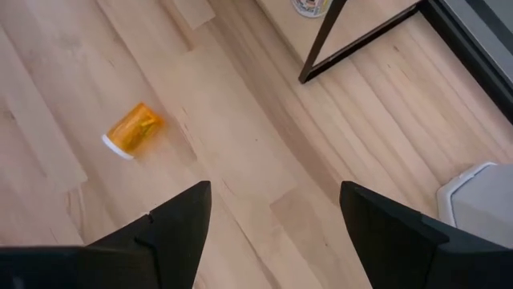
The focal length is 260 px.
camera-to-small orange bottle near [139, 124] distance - 0.330 meters
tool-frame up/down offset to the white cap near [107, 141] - down: 0.049 meters
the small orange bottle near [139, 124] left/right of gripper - left
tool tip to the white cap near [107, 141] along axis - 0.199 meters
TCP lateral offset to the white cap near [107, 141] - left: 0.188 meters
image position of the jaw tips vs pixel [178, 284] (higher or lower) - higher
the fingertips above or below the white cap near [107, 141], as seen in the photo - below
